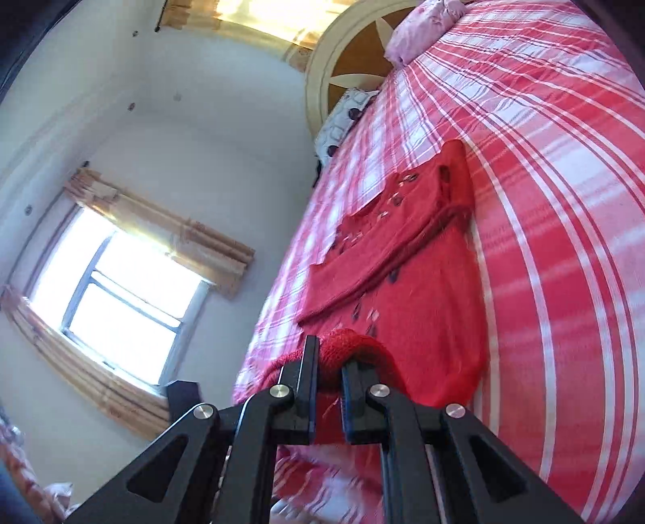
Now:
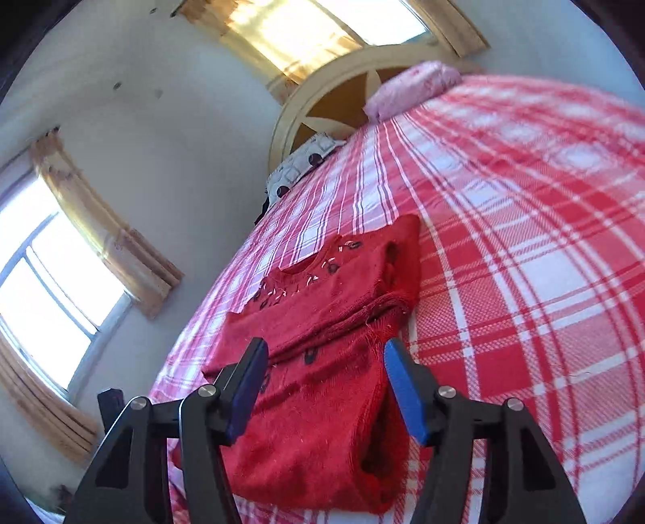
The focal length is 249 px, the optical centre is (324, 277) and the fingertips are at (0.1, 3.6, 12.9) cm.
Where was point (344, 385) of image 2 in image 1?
[428, 288]
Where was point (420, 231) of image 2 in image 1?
[465, 153]
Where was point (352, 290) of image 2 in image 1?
[419, 211]
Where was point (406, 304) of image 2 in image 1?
[465, 211]
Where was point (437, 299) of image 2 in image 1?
[490, 202]
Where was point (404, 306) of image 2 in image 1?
[464, 213]
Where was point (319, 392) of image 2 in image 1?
[407, 302]
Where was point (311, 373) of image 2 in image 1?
[397, 289]
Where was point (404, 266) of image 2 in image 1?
[457, 182]
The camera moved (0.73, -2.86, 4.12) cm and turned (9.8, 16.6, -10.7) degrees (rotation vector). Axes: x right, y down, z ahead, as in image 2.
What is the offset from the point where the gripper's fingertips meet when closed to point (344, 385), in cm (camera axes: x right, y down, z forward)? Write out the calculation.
In image 1: (428, 288)
Lens distortion: too large to triangulate
Depth by eye ≈ 19.0 cm
Right of the camera ≈ 1.6 cm
Down from the camera ≈ 8.8 cm
From the fingertips = (right, down, depth) - fingertips = (1.6, 8.8, 19.0) - (0.1, 3.6, 12.9) = (1.5, 5.2, 6.1) cm
If I closed now, would that point be between the fingertips? no
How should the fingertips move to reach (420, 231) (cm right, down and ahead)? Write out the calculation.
In image 1: (465, 153)
Lens distortion: too large to triangulate
Depth by eye ≈ 29.2 cm
Right of the camera ≈ 11.9 cm
Down from the camera ≈ -5.8 cm
From the fingertips = (right, down, depth) - fingertips = (11.9, -5.8, 29.2) - (0.1, 3.6, 12.9) = (11.8, -9.4, 16.3) cm
If I closed now, would that point be between the fingertips? no
